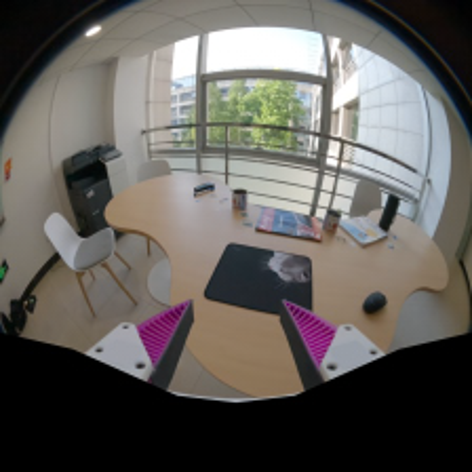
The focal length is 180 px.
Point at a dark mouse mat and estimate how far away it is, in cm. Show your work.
Pixel: (260, 272)
Edges: (212, 271), (310, 288)
Size in pixels = √((310 - 212)² + (288 - 271)²) = 99 px
Real size ≈ 29.7 cm
Distance = focal length · real size / size in pixels = 180 · 29.7 / 99 = 54.0 cm
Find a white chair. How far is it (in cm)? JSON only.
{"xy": [85, 249], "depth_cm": 99.9}
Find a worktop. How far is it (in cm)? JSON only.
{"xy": [201, 222], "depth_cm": 78.2}
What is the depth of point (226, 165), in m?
2.103
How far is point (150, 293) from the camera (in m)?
1.305
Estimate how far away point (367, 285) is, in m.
0.488
